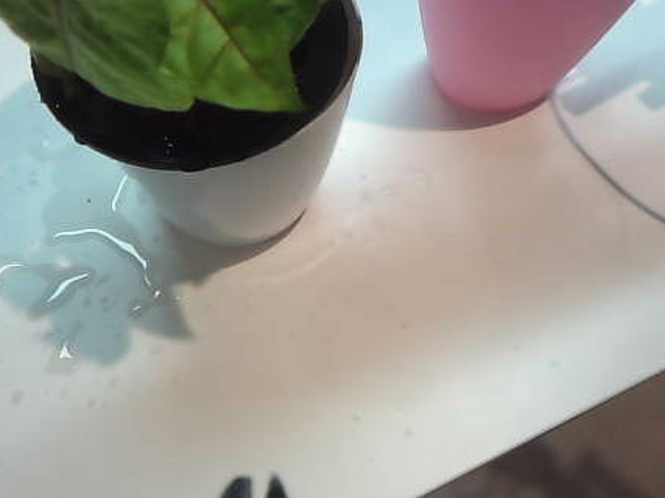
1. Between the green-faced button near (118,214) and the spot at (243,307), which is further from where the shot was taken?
This image doesn't seem to have a green-faced button in it.
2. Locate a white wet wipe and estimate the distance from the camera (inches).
I can't tell, because I don't see any white wet wipe.
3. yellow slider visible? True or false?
False
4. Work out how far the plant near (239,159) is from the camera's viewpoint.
Roughly 10.8 in from the viewpoint.
